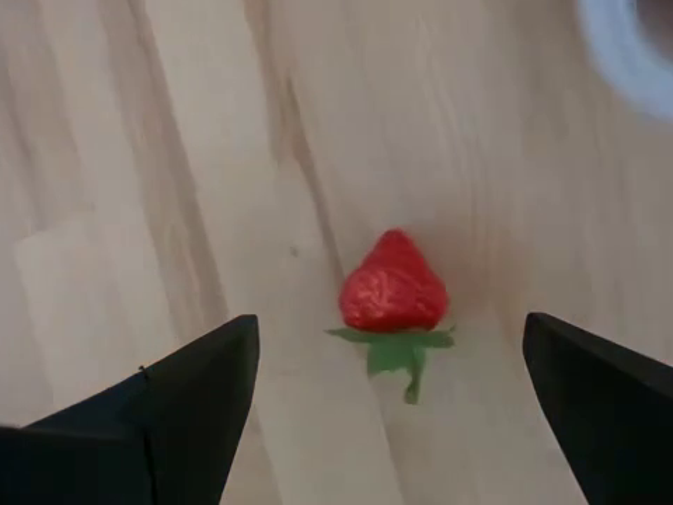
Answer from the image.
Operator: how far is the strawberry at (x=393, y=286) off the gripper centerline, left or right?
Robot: Right by 0.2 cm
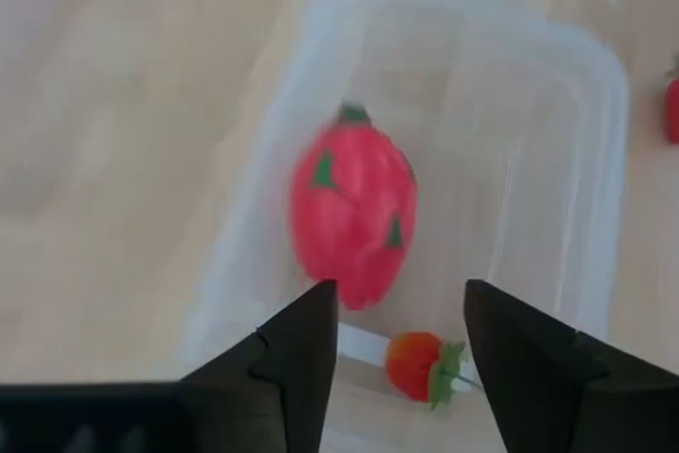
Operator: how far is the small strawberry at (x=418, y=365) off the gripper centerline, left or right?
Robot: Right by 0.8 cm
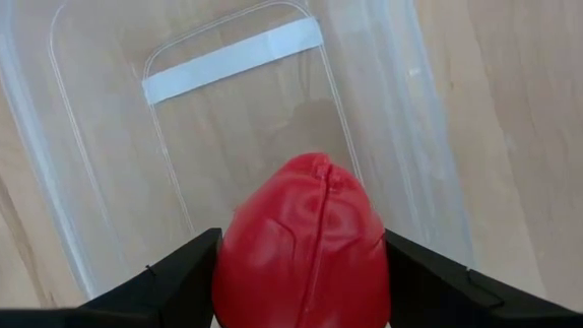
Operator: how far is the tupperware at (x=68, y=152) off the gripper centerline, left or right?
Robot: Left by 10.8 cm
